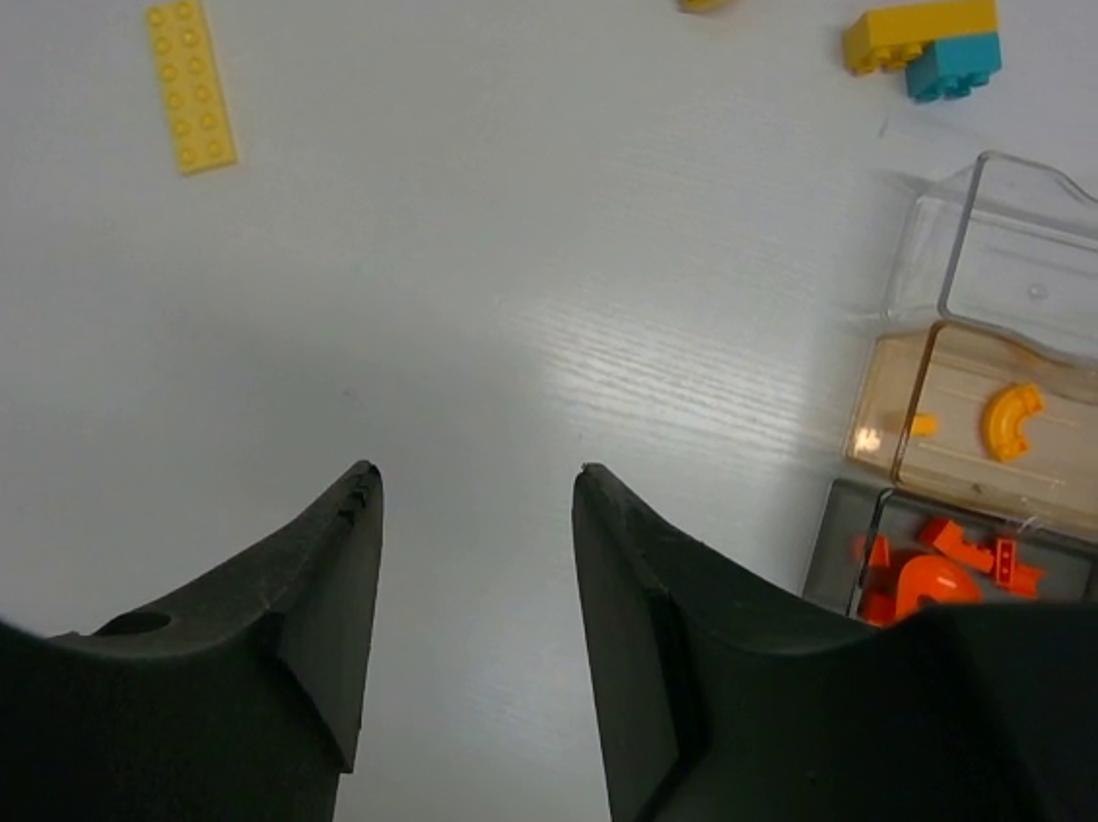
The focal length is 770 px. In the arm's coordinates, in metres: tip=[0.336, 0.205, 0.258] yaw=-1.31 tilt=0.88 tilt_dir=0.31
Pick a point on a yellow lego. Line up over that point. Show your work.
Yellow lego: pixel (185, 59)
Going straight down, the gripper lands at: (508, 424)
Offset right in the picture ≈ -0.176 m
Offset up in the picture ≈ 0.204 m
Picture right, in the arm's axes = (cos(yaw), sin(yaw)) = (cos(-1.31), sin(-1.31)) = (0.258, -0.966)
Picture up, in the arm's axes = (-sin(yaw), cos(yaw)) = (0.966, 0.258)
Move = offset right × picture right + offset up × picture up = -0.176 × (0.258, -0.966) + 0.204 × (0.966, 0.258) = (0.152, 0.223) m
Goal = tip + move = (0.336, 0.205) + (0.152, 0.223) = (0.488, 0.428) m
Distance to move = √(0.152² + 0.223²) = 0.270 m
Lined up to begin with (within 0.02 m)? 0.270 ≥ 0.02, so no
